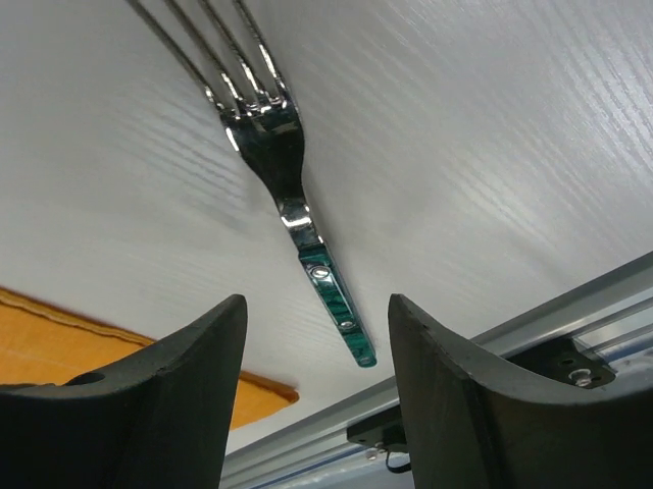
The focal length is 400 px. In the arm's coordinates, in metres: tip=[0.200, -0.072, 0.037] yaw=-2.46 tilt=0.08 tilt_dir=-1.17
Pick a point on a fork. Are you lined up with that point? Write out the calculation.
Fork: at (259, 117)
Spot straight below the gripper: (316, 263)
Gap right in the picture: about -0.017 m
Gap up in the picture: about 0.061 m
Picture right, in the arm's axes = (cos(yaw), sin(yaw)) = (cos(-2.46), sin(-2.46)) = (-0.777, -0.630)
Picture up, in the arm's axes = (-sin(yaw), cos(yaw)) = (0.630, -0.777)
Move = gap right * picture right + gap up * picture up = -0.017 * (-0.777, -0.630) + 0.061 * (0.630, -0.777) = (0.052, -0.037) m
New position = tip + move = (0.200, -0.072) + (0.052, -0.037) = (0.252, -0.109) m
Distance to move = sqrt(0.052^2 + (-0.037)^2) = 0.064 m
Lined up (within 0.02 m)? 0.064 >= 0.02, so no
